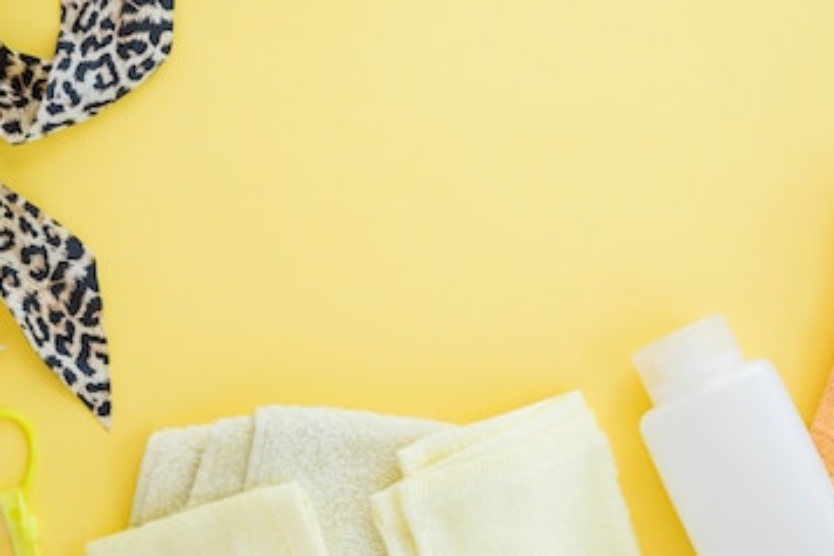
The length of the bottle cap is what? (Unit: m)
0.049 meters

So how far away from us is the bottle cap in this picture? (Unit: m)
0.850 meters

